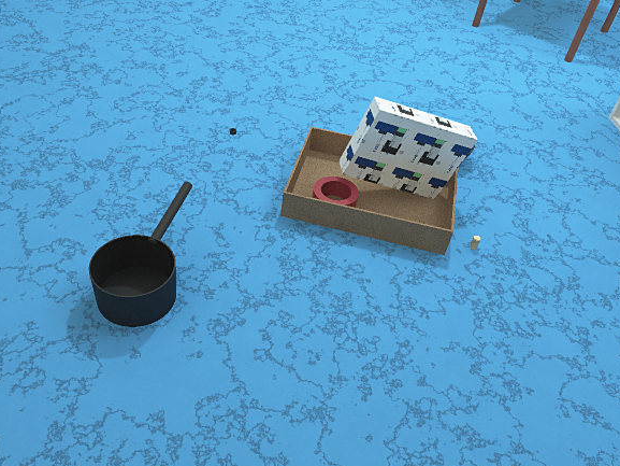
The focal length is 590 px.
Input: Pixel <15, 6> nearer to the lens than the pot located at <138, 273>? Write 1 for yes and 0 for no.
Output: 0
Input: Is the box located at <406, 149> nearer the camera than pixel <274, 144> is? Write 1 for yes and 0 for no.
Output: 1
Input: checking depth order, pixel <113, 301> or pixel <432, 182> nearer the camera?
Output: pixel <113, 301>
